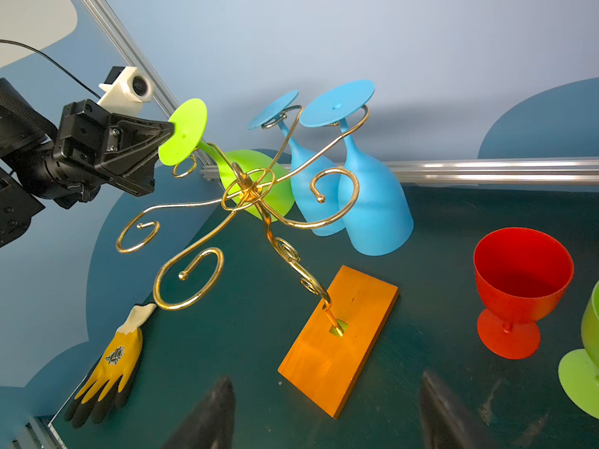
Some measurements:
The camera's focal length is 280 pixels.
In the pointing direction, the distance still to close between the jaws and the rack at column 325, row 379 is 9.3 in.
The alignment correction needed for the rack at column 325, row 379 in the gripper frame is 0.3 in right and 11.8 in down.
